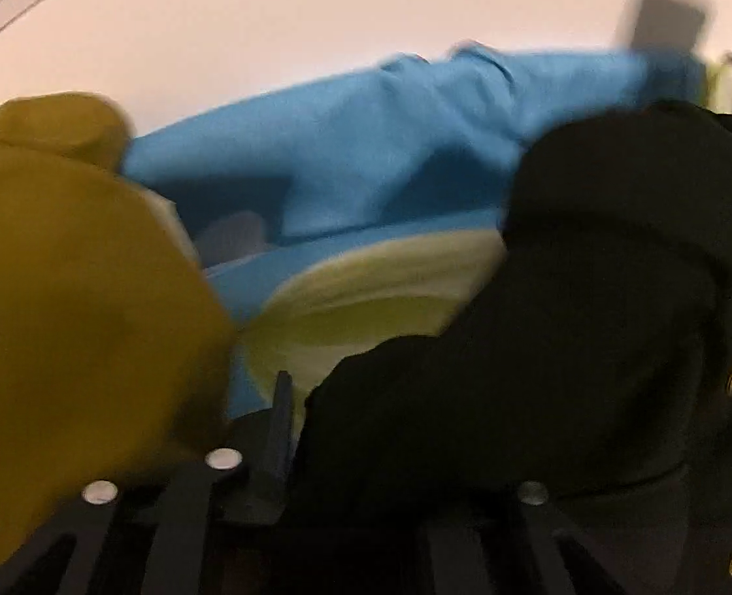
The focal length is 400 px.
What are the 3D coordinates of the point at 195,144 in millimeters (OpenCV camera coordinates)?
(-76, -70, 161)

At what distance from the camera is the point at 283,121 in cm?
16.3

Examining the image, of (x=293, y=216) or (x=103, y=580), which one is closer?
(x=103, y=580)

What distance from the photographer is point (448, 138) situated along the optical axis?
0.571 feet

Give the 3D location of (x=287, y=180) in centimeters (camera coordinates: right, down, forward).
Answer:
(-3.5, -5.4, 17.7)

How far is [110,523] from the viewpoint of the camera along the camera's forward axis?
0.059m

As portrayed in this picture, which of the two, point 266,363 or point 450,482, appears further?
point 266,363

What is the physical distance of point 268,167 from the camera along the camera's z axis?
171 millimetres

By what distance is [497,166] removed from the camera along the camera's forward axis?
188mm

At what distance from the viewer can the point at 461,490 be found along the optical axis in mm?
81

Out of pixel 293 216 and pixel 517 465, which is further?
pixel 293 216

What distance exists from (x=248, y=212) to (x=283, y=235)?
2.1cm

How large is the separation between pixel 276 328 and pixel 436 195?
10.1cm

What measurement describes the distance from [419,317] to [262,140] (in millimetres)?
103

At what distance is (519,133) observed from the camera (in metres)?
0.178

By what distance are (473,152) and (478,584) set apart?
0.579 ft

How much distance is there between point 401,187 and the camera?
18.6 centimetres

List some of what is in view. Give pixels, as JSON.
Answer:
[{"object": "white wall", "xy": [313, 29]}, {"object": "pale yellow-green folded cloth", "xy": [378, 304]}]
